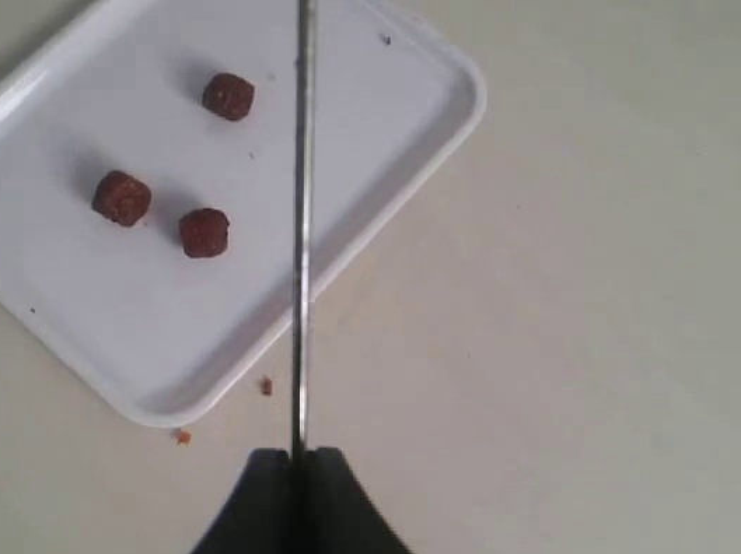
I need the width of the dates.
A: 1.1 cm B: 2.3 cm
B: 2.3 cm
Give the depth of the tray relative to the camera.
A: 77.2 cm B: 36.3 cm
B: 36.3 cm
Estimate how far the dates located at (x=203, y=232) lies from the tray located at (x=27, y=126) in the physical scene.
A: 5.6 cm B: 11.5 cm
B: 11.5 cm
